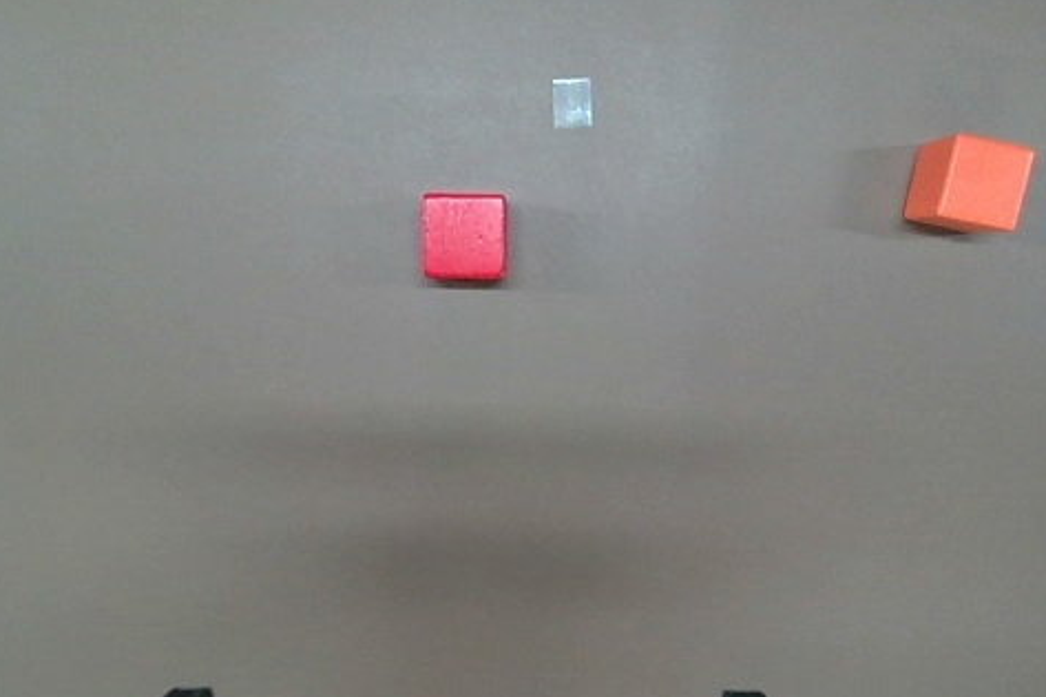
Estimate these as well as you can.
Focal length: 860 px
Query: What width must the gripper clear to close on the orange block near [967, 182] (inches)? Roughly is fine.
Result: 3 inches
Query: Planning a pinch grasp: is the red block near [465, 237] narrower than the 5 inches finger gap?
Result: yes
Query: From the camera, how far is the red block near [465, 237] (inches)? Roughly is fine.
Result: 20 inches
